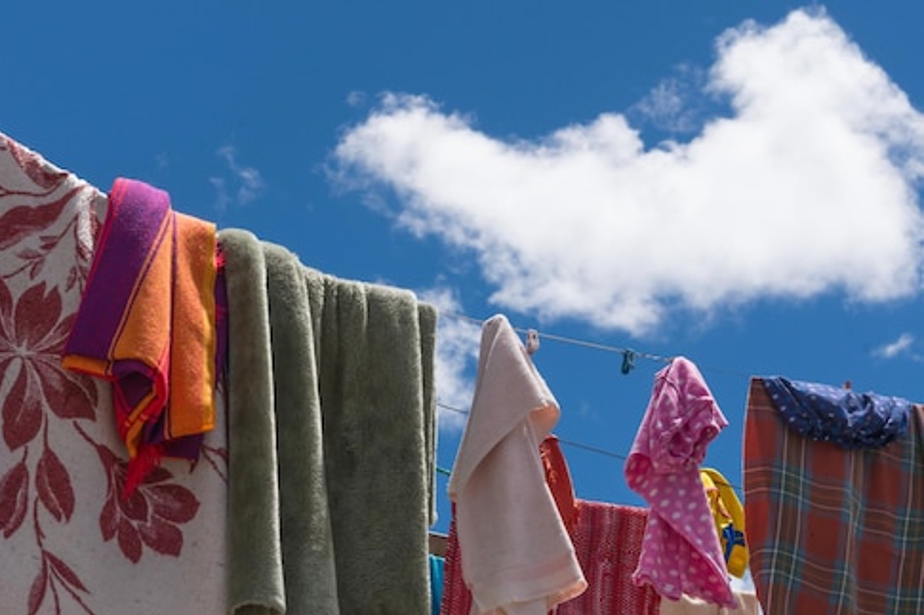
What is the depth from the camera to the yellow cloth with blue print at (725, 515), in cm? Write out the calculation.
Opposite edges: (712, 468), (743, 577)
Physical size parallel to the image plane ≈ 27.8 cm
Apparent size = √((743 − 712)² + (577 − 468)²) = 113 px
Focal length ≈ 1400 px
Depth = focal length × physical size / apparent size = 1400 × 27.8 / 113 = 344.4 cm
